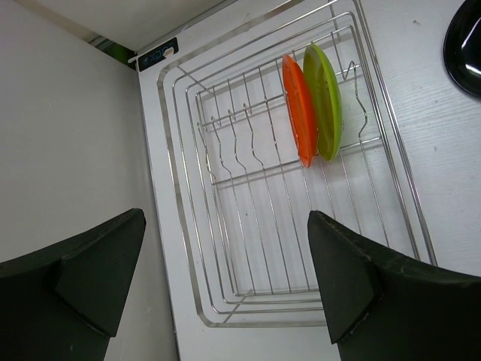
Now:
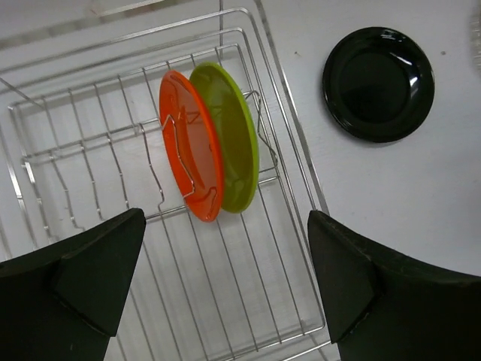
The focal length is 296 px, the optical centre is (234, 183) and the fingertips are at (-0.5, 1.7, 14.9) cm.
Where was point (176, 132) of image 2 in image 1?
[290, 105]
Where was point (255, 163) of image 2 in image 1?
[335, 126]
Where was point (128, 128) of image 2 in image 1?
[263, 105]
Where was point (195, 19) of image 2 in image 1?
[312, 11]
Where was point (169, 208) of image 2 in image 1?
[289, 162]
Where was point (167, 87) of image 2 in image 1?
[286, 71]
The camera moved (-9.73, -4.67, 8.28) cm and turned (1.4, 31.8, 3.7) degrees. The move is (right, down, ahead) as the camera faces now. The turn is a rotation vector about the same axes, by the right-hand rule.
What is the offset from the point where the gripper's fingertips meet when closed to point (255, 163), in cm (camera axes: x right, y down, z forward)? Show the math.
Match in image 1: (335, 126)
Lens distortion: small
With the camera's turn undone = (335, 126) rotated by (-1.4, -31.8, -3.7) degrees = (162, 134)
Shift in x = 162 - 255 = -93 px
Pixels from centre = 162 - 234 = -72 px
Depth = (focal length * move right - pixels from centre * move ahead) / shift = (296 * (-9.73) - (-72) * 8.28) / (-93) = (-2880.08 - (-596.16)) / (-93) = -2283.92 / (-93) = 24.6 cm
Right of the camera = (x - centre x) * depth / focal length = (255 - 234) * 24.6 / 296 = 1.7 cm
Down from the camera = (y - centre y) * depth / focal length = (163 - 183) * 24.6 / 296 = -1.7 cm
Offset = (right, down, depth) - fingertips = (1.7, -1.7, 24.6) - (-0.5, 1.7, 14.9) = (2.2, -3.4, 9.7) cm
Would the fingertips close on that exact spot? no
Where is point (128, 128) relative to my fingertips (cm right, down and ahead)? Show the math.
Match in image 1: (263, 105)
Lens distortion: small
With the camera's turn undone = (263, 105) rotated by (-1.4, -31.8, -3.7) degrees = (83, 108)
Shift in x = 83 - 128 = -45 px
Pixels from centre = 83 - 234 = -151 px
Depth = (focal length * move right - pixels from centre * move ahead) / shift = (296 * (-9.73) - (-151) * 8.28) / (-45) = (-2880.08 - (-1250.28)) / (-45) = -1629.8 / (-45) = 36.2 cm
Right of the camera = (x - centre x) * depth / focal length = (128 - 234) * 36.2 / 296 = -13.0 cm
Down from the camera = (y - centre y) * depth / focal length = (128 - 183) * 36.2 / 296 = -6.7 cm
Offset = (right, down, depth) - fingertips = (-13.0, -6.7, 36.2) - (-0.5, 1.7, 14.9) = (-12.5, -8.4, 21.3) cm
Would the fingertips close on that exact spot? no
